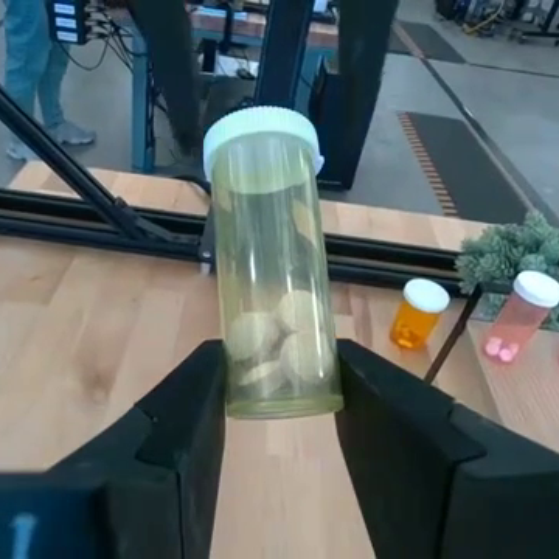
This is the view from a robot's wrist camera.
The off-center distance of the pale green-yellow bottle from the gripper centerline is 4 mm left.
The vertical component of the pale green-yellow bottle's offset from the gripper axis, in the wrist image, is 20 mm up.
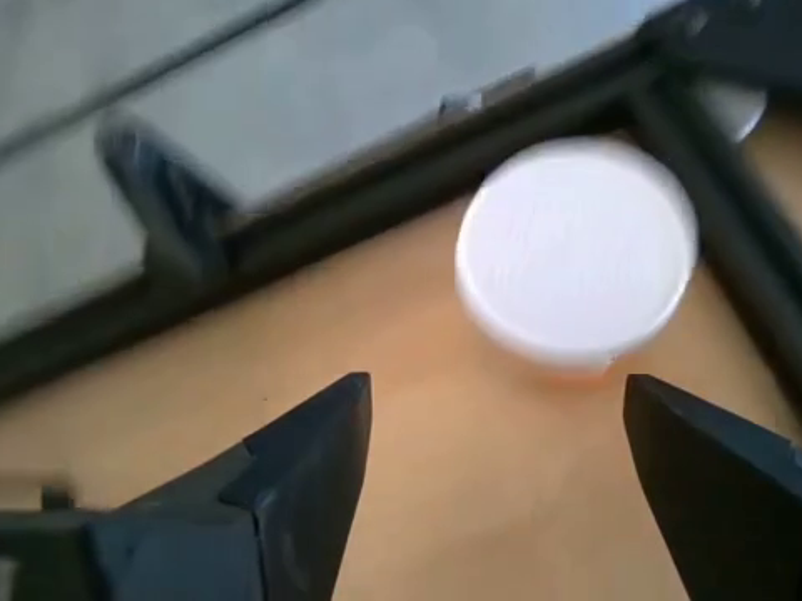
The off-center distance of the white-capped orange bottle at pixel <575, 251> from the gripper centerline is 14 mm right.
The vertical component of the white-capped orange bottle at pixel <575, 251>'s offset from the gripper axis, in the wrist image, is 27 mm up.
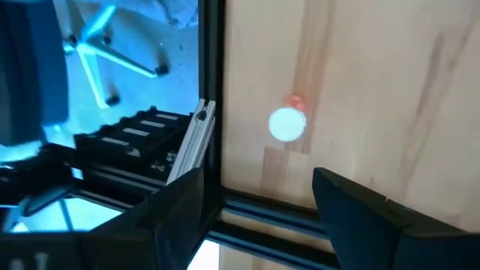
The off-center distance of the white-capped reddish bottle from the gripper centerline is 24 mm right.
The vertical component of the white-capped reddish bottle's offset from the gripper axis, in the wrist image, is 1 mm up.
